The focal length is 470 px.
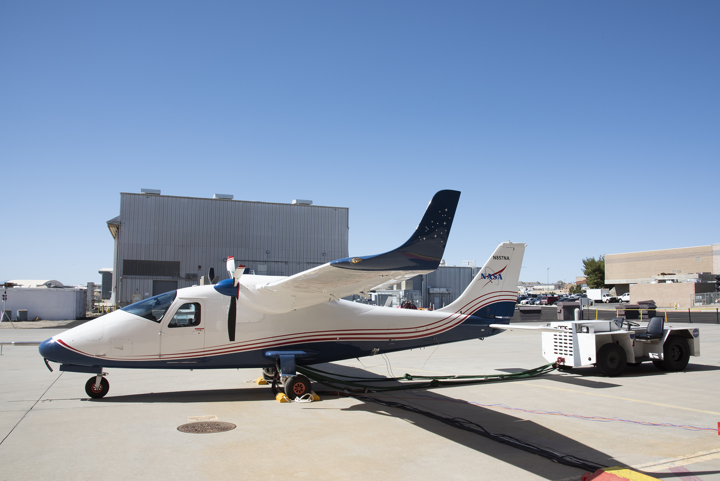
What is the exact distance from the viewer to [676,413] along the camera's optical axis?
8.97m

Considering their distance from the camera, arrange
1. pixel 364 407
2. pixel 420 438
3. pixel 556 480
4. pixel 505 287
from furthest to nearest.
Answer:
pixel 505 287
pixel 364 407
pixel 420 438
pixel 556 480

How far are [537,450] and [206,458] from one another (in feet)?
14.7

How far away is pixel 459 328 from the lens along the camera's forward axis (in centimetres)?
1251

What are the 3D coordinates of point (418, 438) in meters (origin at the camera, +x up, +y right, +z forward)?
(-3.04, 0.90, 7.27)

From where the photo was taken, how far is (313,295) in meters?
10.2

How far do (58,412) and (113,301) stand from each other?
3519cm

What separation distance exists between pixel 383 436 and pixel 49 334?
81.3ft

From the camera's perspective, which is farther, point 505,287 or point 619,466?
point 505,287

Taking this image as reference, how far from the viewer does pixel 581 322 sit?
44.3 feet

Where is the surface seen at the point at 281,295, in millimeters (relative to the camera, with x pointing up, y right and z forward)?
(-1173, -1686, 10148)

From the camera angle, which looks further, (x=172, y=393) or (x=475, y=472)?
(x=172, y=393)

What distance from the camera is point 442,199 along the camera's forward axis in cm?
678

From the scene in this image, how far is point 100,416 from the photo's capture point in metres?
8.38

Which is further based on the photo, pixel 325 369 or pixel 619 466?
pixel 325 369

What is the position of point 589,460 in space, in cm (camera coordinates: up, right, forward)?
(-290, 303, 626)

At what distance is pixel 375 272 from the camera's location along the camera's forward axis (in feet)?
22.5

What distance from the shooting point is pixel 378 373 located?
538 inches

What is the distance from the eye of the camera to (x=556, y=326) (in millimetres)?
13781

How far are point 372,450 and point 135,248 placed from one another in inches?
1497

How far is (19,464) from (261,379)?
642cm

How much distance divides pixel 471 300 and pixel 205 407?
7.25 m

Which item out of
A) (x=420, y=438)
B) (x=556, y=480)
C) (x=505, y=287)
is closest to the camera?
(x=556, y=480)
